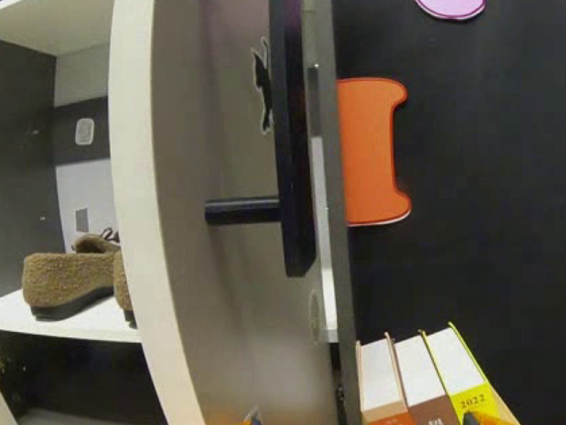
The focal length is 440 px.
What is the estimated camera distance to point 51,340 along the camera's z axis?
692 mm

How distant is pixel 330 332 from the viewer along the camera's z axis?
1.318 feet

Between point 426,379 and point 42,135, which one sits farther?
point 42,135

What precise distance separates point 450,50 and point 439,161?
284mm

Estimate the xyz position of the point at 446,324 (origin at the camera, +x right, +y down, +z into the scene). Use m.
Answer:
(0.363, 0.288, 0.887)

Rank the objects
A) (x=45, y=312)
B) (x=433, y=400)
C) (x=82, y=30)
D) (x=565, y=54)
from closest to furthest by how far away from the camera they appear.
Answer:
(x=433, y=400)
(x=45, y=312)
(x=82, y=30)
(x=565, y=54)

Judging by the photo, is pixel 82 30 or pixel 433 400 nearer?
pixel 433 400

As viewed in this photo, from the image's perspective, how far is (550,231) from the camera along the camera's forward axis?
82.7 cm

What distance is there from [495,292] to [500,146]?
370mm

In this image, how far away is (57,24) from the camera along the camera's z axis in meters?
0.581

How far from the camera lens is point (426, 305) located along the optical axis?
89.0cm

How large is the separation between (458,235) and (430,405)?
577 millimetres

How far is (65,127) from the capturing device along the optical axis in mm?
744

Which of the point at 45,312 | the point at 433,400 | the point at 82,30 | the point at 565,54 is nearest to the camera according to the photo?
the point at 433,400

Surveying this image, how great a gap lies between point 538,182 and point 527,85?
0.829 ft

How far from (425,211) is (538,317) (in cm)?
40.6

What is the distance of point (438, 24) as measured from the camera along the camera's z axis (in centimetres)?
82.4

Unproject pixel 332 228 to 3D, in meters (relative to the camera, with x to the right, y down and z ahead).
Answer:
(0.043, 0.016, 0.377)

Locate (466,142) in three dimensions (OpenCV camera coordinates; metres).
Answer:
(0.386, -0.172, 0.842)

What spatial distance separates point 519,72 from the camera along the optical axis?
809mm

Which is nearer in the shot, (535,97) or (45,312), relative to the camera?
(45,312)

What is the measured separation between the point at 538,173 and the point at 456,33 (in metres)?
0.402

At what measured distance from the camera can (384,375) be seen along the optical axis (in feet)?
1.408
